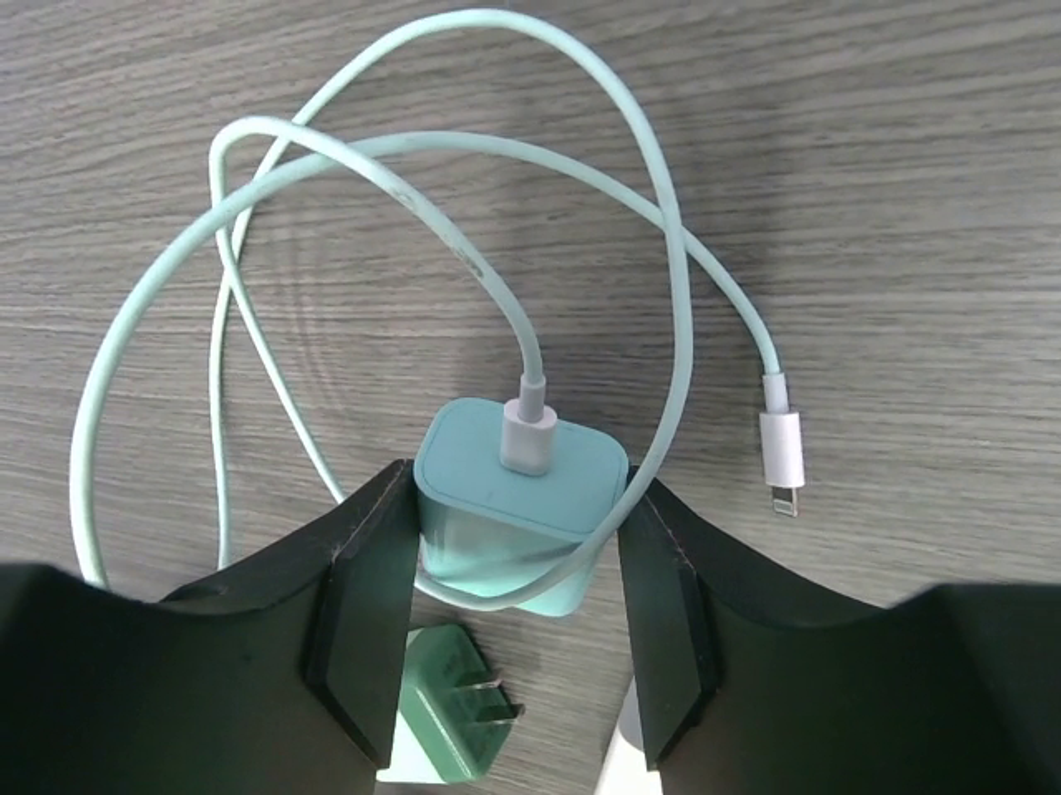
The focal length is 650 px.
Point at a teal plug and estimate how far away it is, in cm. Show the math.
Position in the image: (499, 525)
Edge pixels: (416, 480), (594, 528)
Size in the image = sqrt((594 - 416)**2 + (528 - 480)**2) = 184 px
Physical size ~ 3.5 cm
Distance = focal length * physical size / size in the image = 650 * 3.5 / 184 = 12.4 cm
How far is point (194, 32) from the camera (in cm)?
15.9
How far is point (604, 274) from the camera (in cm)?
14.2
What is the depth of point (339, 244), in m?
0.166
